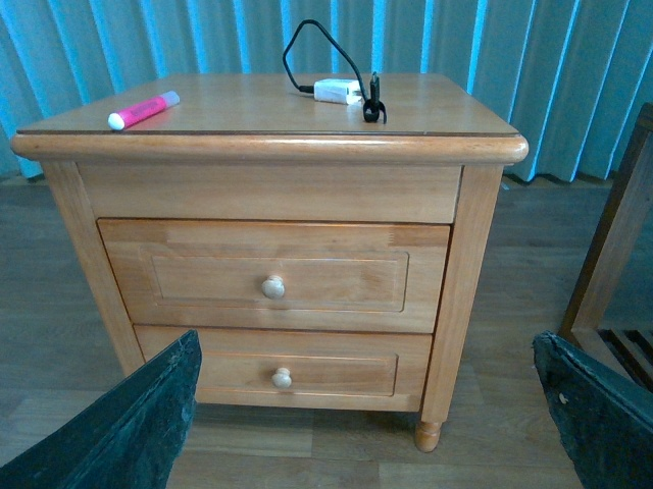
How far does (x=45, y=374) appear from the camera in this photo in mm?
769

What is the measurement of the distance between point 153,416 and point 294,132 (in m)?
0.318

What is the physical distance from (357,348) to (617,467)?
0.439 metres

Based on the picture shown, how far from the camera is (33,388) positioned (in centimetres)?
74.2

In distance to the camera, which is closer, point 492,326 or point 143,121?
point 143,121

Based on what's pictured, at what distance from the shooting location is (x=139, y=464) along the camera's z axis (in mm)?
75

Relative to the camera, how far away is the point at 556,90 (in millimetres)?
1289

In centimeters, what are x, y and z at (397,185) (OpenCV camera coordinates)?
(6.7, -6.1, 38.7)

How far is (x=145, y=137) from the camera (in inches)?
14.65

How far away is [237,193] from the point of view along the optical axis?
15.82 inches

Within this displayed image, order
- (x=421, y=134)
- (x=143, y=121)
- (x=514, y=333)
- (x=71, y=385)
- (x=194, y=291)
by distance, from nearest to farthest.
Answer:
(x=421, y=134)
(x=143, y=121)
(x=194, y=291)
(x=71, y=385)
(x=514, y=333)

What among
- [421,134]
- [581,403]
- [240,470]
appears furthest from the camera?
[240,470]

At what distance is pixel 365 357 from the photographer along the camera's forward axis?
1.676 ft

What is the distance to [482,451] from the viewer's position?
61.9 centimetres

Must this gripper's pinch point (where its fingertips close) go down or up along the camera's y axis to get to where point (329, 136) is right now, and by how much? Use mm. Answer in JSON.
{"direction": "up", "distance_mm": 124}

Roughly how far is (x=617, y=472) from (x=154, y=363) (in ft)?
0.302

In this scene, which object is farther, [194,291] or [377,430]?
[377,430]

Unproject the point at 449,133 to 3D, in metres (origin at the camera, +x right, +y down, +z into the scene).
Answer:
(0.108, -0.102, 0.357)

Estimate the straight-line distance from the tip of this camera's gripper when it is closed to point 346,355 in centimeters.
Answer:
42.5

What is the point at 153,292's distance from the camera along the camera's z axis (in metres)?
0.475

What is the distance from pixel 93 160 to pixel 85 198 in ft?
0.164

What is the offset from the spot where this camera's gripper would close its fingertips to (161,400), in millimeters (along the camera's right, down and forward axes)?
(-41, 8, -19)

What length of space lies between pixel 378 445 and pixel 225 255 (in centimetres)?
40.6

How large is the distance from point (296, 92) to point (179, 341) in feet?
1.640

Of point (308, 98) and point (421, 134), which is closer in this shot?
point (421, 134)

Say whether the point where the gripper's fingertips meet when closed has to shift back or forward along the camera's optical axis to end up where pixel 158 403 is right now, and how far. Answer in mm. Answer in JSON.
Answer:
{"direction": "back", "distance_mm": 20}

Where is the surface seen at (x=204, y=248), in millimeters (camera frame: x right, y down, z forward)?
(-132, -2, 438)
